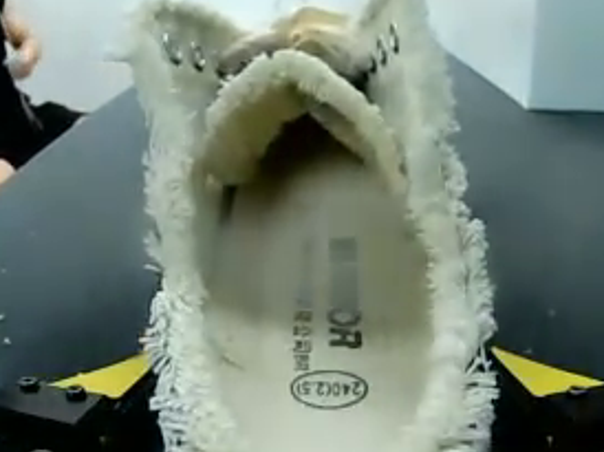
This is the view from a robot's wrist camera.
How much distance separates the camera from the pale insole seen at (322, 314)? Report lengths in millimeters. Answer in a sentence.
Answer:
The depth of the pale insole seen at (322, 314) is 119 mm.
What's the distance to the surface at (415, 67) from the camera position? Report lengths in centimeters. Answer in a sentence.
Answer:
In this image, the depth of the surface at (415, 67) is roughly 11.3 cm.
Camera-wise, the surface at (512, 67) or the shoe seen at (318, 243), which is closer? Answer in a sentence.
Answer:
Of the shoe seen at (318, 243) and the surface at (512, 67), the one nearer the lens is the shoe seen at (318, 243).
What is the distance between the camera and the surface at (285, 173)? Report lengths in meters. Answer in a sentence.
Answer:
From the viewpoint of this photo, the surface at (285, 173) is 0.155 m away.
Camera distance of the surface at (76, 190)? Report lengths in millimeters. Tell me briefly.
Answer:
The depth of the surface at (76, 190) is 252 mm.
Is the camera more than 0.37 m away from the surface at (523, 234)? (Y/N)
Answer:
N.
